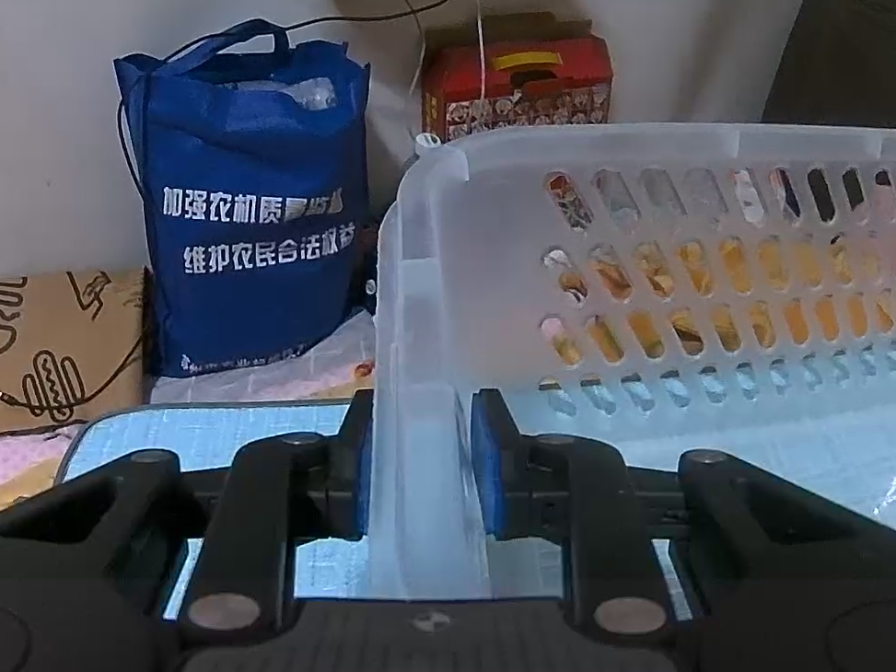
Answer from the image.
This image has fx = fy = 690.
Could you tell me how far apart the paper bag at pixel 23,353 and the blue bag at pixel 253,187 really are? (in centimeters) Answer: approx. 34.3 centimeters
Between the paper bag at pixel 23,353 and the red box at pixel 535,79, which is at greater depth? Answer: the red box
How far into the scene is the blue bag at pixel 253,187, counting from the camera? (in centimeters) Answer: approx. 65.7 centimeters
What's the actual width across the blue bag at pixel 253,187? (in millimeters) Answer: approx. 235 millimeters
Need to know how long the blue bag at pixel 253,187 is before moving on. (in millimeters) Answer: approx. 370 millimeters
